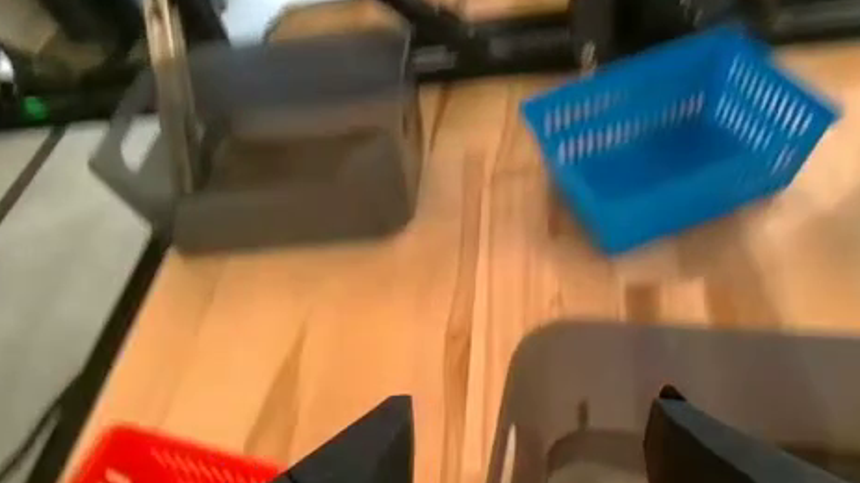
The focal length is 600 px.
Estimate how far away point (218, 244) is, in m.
0.414
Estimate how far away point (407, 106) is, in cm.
40.4
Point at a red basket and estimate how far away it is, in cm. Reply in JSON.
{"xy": [155, 482], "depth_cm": 29.6}
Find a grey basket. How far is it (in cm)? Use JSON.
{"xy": [307, 108], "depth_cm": 45.3}
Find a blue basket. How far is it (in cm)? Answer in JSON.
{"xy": [678, 136], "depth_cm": 41.9}
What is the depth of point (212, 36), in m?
0.469
